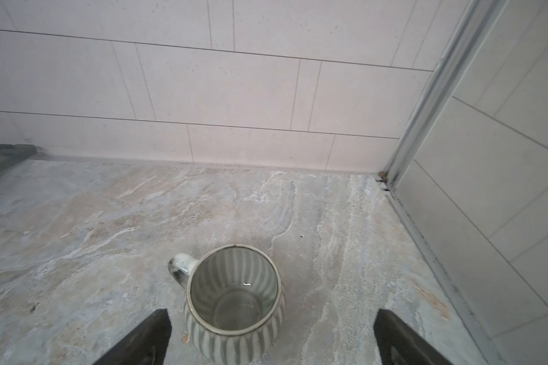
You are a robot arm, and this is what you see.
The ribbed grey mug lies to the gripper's left.
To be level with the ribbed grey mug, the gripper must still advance 11 centimetres.
